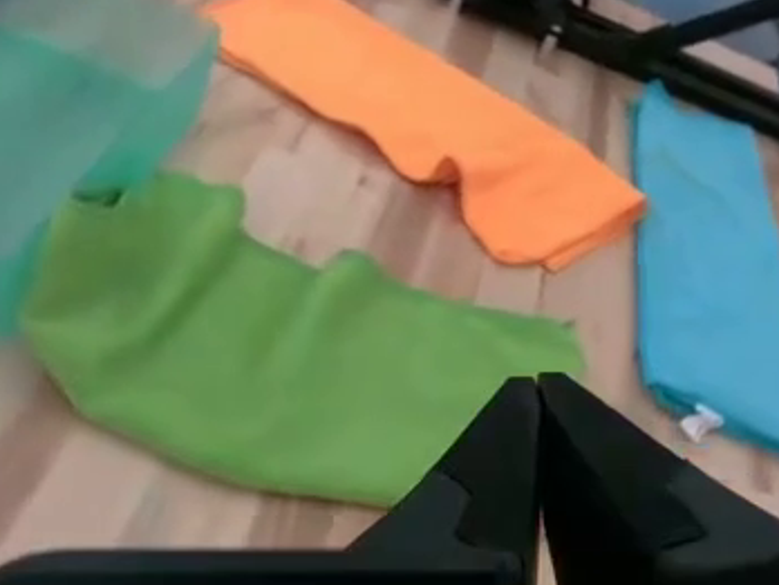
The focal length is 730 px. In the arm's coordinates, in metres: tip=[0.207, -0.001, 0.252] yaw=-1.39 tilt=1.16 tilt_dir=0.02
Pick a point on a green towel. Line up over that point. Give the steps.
Green towel: at (280, 355)
Going straight down, the gripper lands: below the image
Offset right in the image ≈ -0.030 m
Offset up in the image ≈ 0.190 m
Image right, in the arm's axes = (cos(yaw), sin(yaw)) = (cos(-1.39), sin(-1.39)) = (0.180, -0.984)
Image up, in the arm's axes = (-sin(yaw), cos(yaw)) = (0.984, 0.180)
Move = offset right × image right + offset up × image up = -0.030 × (0.180, -0.984) + 0.190 × (0.984, 0.180) = (0.182, 0.064) m
Target = tip + move = (0.207, -0.001) + (0.182, 0.064) = (0.389, 0.063) m
Distance to move = √(0.182² + 0.064²) = 0.193 m
Lined up already (within 0.02 m)? 0.193 ≥ 0.02, so no
